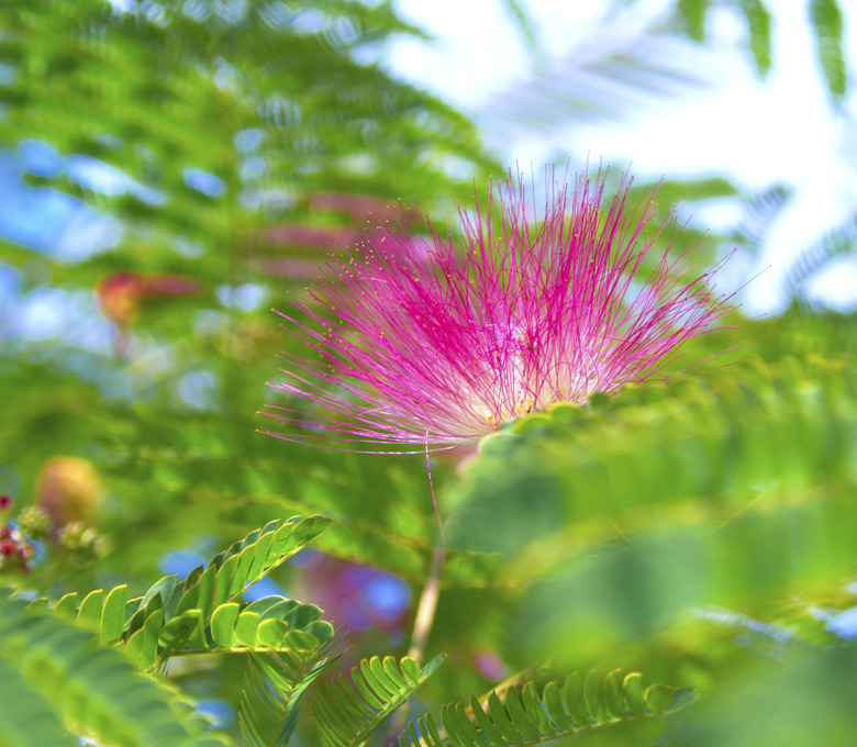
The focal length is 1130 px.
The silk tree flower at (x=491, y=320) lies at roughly 0.13 m from the camera.
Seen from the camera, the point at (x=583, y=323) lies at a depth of 0.13 m.
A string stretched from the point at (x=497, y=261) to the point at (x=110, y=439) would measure 0.05 m.
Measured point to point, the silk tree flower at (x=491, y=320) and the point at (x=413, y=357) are 0.01 m apart.
